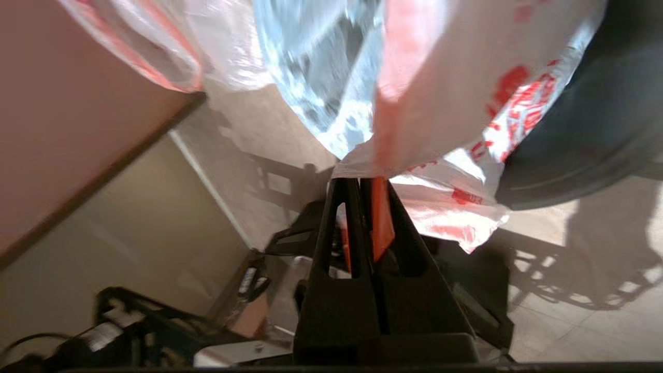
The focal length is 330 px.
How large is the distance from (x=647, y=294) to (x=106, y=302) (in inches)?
37.61

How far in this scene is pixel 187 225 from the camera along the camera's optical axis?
1.073 meters

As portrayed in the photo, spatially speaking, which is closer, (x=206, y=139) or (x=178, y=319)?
(x=178, y=319)

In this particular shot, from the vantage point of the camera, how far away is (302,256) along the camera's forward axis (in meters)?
0.543

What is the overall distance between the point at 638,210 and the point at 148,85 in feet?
2.810

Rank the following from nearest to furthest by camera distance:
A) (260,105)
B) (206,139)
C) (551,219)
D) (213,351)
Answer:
(213,351), (551,219), (260,105), (206,139)

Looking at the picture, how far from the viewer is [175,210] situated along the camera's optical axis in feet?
3.317

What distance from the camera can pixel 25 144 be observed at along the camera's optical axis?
477 mm

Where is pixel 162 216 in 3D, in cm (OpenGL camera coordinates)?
(-50.0, -8.3, -97.6)

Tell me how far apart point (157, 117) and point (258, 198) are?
1.296 ft

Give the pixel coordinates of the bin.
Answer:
[596, 130]

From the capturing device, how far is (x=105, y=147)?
0.583m

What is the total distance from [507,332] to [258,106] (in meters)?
0.630

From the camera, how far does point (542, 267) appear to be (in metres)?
0.680

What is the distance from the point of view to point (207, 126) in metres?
0.848

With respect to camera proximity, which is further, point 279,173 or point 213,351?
point 279,173

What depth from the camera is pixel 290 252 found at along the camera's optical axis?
56.7 cm

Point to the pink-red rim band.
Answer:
(380,217)

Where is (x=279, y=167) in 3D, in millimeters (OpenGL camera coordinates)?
(-131, 53, -835)
